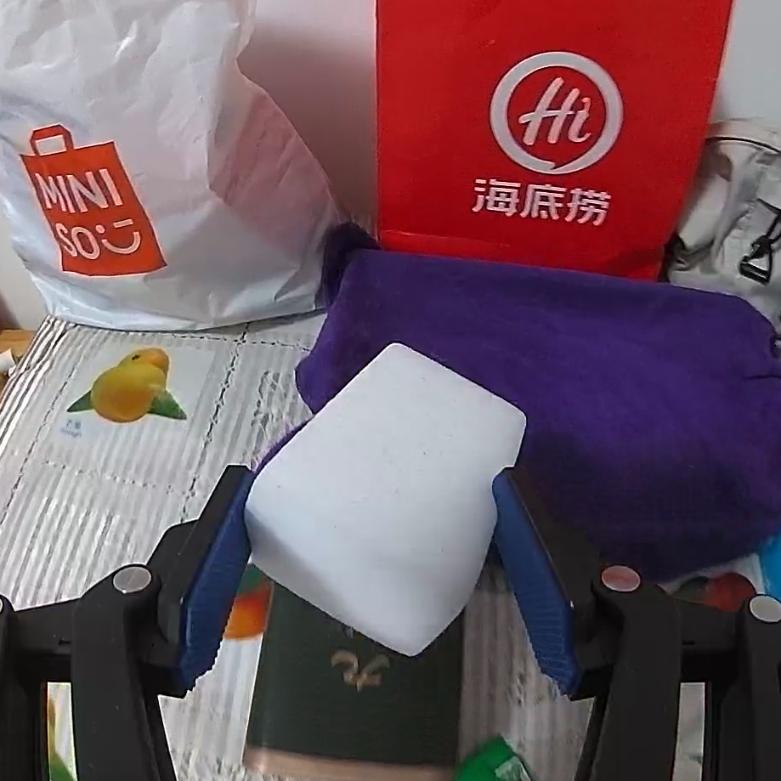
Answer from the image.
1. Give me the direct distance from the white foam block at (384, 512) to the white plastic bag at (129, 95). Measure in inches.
9.0in
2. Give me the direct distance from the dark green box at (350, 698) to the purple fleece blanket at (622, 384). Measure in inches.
10.8in
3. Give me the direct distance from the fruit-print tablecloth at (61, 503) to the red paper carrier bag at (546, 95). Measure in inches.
15.3in
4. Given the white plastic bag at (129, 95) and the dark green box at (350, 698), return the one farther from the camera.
the white plastic bag
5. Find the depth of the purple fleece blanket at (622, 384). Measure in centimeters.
33.8cm
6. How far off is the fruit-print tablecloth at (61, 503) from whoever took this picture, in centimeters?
27.0cm
